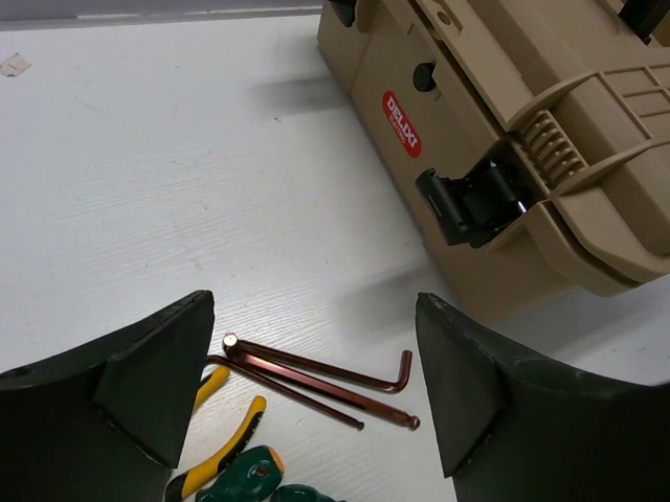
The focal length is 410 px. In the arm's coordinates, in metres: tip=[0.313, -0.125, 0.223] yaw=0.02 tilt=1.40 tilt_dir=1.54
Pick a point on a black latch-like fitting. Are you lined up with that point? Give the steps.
Black latch-like fitting: pixel (473, 206)
Going straight down, the gripper lands at: (253, 397)
Offset right in the image ≈ 0.132 m
Offset up in the image ≈ 0.115 m
Image right, in the arm's axes = (cos(yaw), sin(yaw)) = (cos(0.02), sin(0.02)) = (1.000, 0.020)
Image up, in the arm's axes = (-sin(yaw), cos(yaw)) = (-0.020, 1.000)
Move = offset right * image right + offset up * image up = 0.132 * (1.000, 0.020) + 0.115 * (-0.020, 1.000) = (0.130, 0.118) m
New position = tip + move = (0.313, -0.125) + (0.130, 0.118) = (0.443, -0.007) m
Distance to move = sqrt(0.130^2 + 0.118^2) = 0.176 m
Lined up (within 0.02 m)? 0.176 >= 0.02, so no
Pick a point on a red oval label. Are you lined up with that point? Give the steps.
Red oval label: pixel (403, 128)
Going straight down, the gripper lands at: (253, 397)
Offset right in the image ≈ 0.116 m
Offset up in the image ≈ 0.246 m
Image right, in the arm's axes = (cos(yaw), sin(yaw)) = (cos(0.02), sin(0.02)) = (1.000, 0.020)
Image up, in the arm's axes = (-sin(yaw), cos(yaw)) = (-0.020, 1.000)
Move = offset right * image right + offset up * image up = 0.116 * (1.000, 0.020) + 0.246 * (-0.020, 1.000) = (0.111, 0.248) m
New position = tip + move = (0.313, -0.125) + (0.111, 0.248) = (0.424, 0.123) m
Distance to move = sqrt(0.111^2 + 0.248^2) = 0.272 m
Lined up (within 0.02 m)? 0.272 >= 0.02, so no
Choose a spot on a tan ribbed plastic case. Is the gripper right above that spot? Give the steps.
Tan ribbed plastic case: pixel (552, 78)
Going straight down, the gripper lands at: (253, 397)
Offset right in the image ≈ 0.148 m
Offset up in the image ≈ 0.163 m
Image right, in the arm's axes = (cos(yaw), sin(yaw)) = (cos(0.02), sin(0.02)) = (1.000, 0.020)
Image up, in the arm's axes = (-sin(yaw), cos(yaw)) = (-0.020, 1.000)
Move = offset right * image right + offset up * image up = 0.148 * (1.000, 0.020) + 0.163 * (-0.020, 1.000) = (0.145, 0.166) m
New position = tip + move = (0.313, -0.125) + (0.145, 0.166) = (0.458, 0.041) m
Distance to move = sqrt(0.145^2 + 0.166^2) = 0.220 m
Lined up (within 0.02 m)? 0.220 >= 0.02, so no
